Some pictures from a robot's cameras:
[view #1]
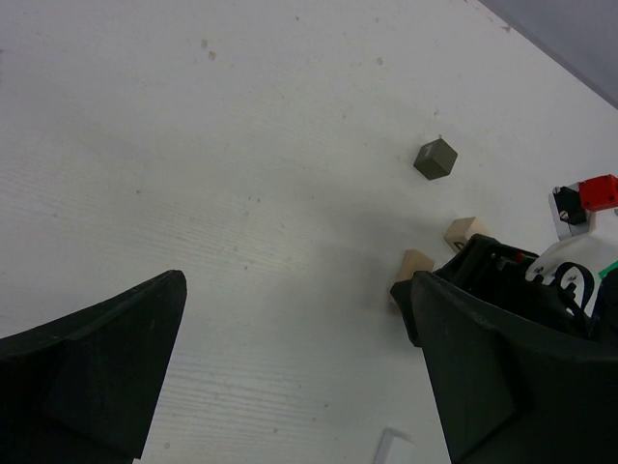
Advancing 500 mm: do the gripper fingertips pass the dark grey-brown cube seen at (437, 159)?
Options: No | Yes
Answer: Yes
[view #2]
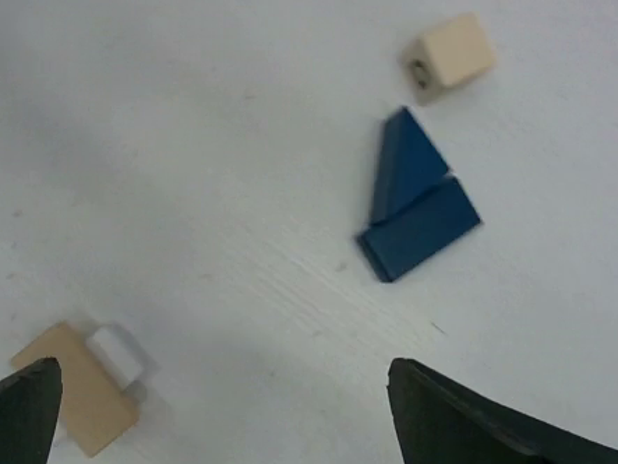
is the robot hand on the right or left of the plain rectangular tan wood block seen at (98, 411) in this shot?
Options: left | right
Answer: right
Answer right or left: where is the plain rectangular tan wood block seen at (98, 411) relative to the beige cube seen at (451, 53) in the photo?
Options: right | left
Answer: left
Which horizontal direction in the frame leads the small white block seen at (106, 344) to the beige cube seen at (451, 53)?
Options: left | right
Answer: right
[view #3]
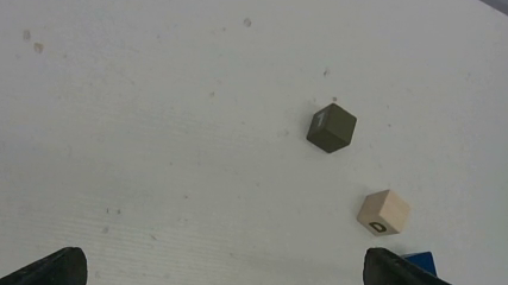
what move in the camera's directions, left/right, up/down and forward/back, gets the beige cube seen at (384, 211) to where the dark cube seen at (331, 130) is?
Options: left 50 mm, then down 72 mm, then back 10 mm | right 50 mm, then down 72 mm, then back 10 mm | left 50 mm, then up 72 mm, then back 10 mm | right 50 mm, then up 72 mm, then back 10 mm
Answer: left 50 mm, then up 72 mm, then back 10 mm
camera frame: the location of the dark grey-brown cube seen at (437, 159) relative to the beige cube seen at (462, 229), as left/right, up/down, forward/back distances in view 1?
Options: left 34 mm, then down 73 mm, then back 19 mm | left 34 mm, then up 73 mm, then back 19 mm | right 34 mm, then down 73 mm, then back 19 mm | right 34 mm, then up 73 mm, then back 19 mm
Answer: left 34 mm, then up 73 mm, then back 19 mm
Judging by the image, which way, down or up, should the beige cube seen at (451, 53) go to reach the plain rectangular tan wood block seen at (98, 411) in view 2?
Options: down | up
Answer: down
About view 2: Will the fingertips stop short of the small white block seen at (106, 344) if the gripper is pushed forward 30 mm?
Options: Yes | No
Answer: Yes
